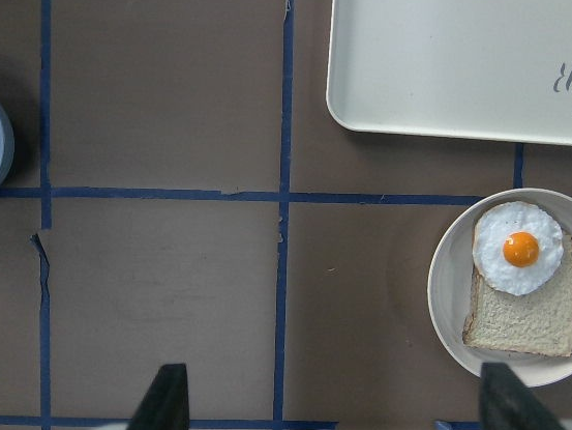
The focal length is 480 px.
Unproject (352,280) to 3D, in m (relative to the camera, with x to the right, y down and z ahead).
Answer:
(0.068, 0.067, 0.493)

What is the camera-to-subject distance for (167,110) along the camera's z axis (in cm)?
48.0

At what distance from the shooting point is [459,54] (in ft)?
1.56

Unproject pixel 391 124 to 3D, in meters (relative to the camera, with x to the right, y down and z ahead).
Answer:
(0.106, -0.091, 0.481)

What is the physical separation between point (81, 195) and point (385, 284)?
12.64 inches

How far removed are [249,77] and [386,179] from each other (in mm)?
172

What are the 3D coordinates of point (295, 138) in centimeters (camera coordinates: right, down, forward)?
(0.9, -7.7, 48.3)

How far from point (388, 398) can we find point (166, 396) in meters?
0.42

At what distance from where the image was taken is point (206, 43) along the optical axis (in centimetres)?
47.5

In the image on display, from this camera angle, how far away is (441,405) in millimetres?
502

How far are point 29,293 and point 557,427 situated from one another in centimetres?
50.0

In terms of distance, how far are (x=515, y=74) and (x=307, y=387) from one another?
0.38 m

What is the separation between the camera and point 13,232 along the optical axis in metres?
0.49

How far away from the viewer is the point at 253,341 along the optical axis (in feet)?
1.63

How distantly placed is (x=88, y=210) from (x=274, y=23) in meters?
0.27

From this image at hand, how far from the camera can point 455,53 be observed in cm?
47.7

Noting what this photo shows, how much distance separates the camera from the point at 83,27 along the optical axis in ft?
1.55

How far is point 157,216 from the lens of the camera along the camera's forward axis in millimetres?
487
